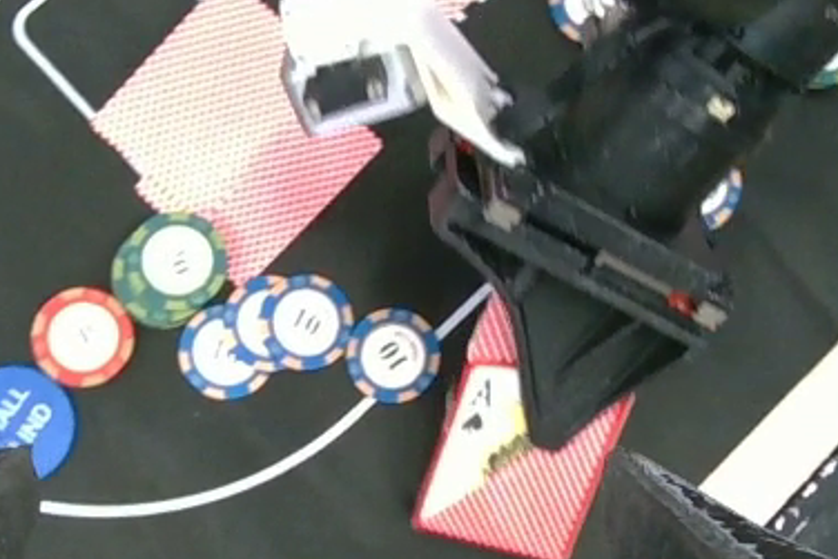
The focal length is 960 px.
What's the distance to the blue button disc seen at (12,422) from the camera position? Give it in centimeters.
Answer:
38.4 centimeters.
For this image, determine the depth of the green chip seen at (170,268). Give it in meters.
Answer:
0.380 meters.
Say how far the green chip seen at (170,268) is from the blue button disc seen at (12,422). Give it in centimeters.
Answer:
8.9 centimeters.
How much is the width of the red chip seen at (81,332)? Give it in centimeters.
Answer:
4.1 centimeters.
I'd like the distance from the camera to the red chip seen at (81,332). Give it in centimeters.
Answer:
38.4 centimeters.
